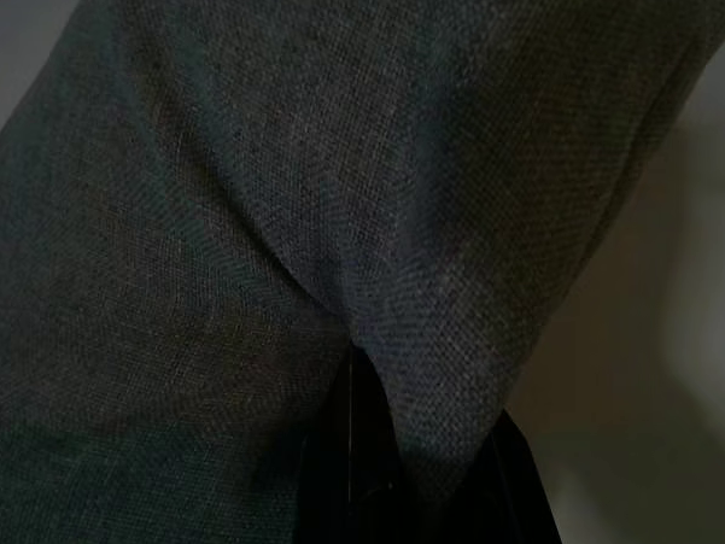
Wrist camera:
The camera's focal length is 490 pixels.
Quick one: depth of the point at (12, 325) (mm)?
101 millimetres
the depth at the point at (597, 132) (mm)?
62 millimetres
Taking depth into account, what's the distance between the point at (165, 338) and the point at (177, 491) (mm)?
28 millimetres
